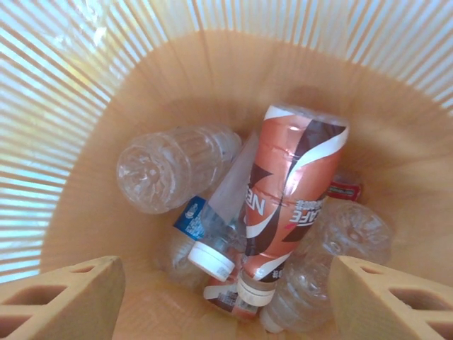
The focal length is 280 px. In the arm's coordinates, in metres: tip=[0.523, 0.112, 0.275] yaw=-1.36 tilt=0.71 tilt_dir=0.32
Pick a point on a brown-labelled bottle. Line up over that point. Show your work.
Brown-labelled bottle: pixel (290, 191)
Where the gripper would land: (243, 248)
Offset right in the picture ≈ 0.034 m
Offset up in the picture ≈ 0.041 m
Picture right, in the arm's axes = (cos(yaw), sin(yaw)) = (cos(-1.36), sin(-1.36)) = (0.209, -0.978)
Picture up, in the arm's axes = (-sin(yaw), cos(yaw)) = (0.978, 0.209)
Move = offset right · picture right + offset up · picture up = 0.034 · (0.209, -0.978) + 0.041 · (0.978, 0.209) = (0.047, -0.025) m
New position = tip + move = (0.523, 0.112) + (0.047, -0.025) = (0.570, 0.087) m
Distance to move = √(0.047² + (-0.025)²) = 0.053 m
Lined up before the move (within 0.02 m)? 0.053 ≥ 0.02, so no
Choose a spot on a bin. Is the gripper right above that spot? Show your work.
Bin: pixel (212, 78)
Where the gripper would land: (243, 248)
Offset right in the picture ≈ -0.022 m
Offset up in the picture ≈ 0.135 m
Picture right, in the arm's axes = (cos(yaw), sin(yaw)) = (cos(-1.36), sin(-1.36)) = (0.209, -0.978)
Picture up, in the arm's axes = (-sin(yaw), cos(yaw)) = (0.978, 0.209)
Move = offset right · picture right + offset up · picture up = -0.022 · (0.209, -0.978) + 0.135 · (0.978, 0.209) = (0.127, 0.050) m
New position = tip + move = (0.523, 0.112) + (0.127, 0.050) = (0.650, 0.162) m
Distance to move = √(0.127² + 0.050²) = 0.136 m
Lined up (within 0.02 m)? 0.136 ≥ 0.02, so no
